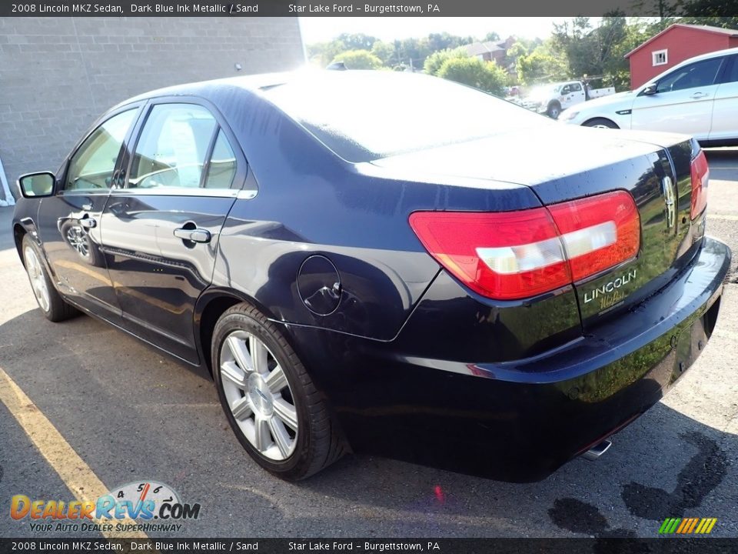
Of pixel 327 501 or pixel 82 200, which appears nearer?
pixel 327 501

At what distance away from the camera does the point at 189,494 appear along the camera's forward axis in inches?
98.3

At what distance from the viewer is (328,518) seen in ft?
7.47

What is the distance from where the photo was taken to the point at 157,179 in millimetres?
3018

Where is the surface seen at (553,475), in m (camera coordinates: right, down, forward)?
(0.73, 0.78, 2.40)

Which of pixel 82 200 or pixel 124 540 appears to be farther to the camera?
pixel 82 200

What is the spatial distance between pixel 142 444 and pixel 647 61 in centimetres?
3625

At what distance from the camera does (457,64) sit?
2645 inches

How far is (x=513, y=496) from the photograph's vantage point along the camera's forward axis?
230 cm

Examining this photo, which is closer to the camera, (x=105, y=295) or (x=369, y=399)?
(x=369, y=399)

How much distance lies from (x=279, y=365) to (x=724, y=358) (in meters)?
2.27

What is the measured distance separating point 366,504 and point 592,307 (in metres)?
1.15

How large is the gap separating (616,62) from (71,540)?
5525 cm

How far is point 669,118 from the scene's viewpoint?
9.20 m

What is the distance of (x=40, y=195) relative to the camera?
3.99 m

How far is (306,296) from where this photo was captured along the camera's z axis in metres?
2.08

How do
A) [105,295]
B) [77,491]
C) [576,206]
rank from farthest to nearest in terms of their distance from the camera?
1. [105,295]
2. [77,491]
3. [576,206]

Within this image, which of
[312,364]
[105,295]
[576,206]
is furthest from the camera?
[105,295]

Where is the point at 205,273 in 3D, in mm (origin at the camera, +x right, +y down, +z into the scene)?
(-676, -14, 2510)

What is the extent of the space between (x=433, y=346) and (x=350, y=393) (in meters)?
0.40

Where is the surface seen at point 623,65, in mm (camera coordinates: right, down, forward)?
(20595, -17168, 49156)

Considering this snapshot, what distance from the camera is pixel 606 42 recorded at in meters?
51.7

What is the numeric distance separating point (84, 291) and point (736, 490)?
361 cm
